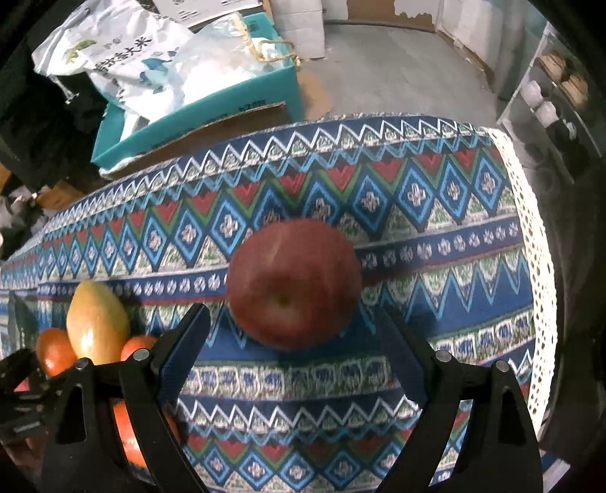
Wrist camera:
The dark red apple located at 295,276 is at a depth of 10 centimeters.
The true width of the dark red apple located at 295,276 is 7 centimeters.
